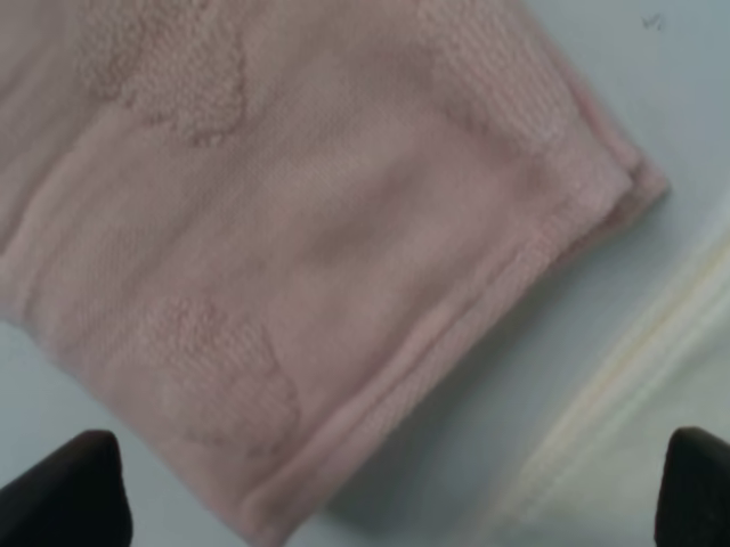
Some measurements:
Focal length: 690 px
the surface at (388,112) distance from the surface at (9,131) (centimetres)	8.0
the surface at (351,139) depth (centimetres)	14.3
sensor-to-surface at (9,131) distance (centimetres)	14.8
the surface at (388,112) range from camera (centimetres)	14.1
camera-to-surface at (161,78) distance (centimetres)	14.1
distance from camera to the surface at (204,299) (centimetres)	15.3
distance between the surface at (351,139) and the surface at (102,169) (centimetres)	5.3
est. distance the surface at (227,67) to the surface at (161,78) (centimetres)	1.4
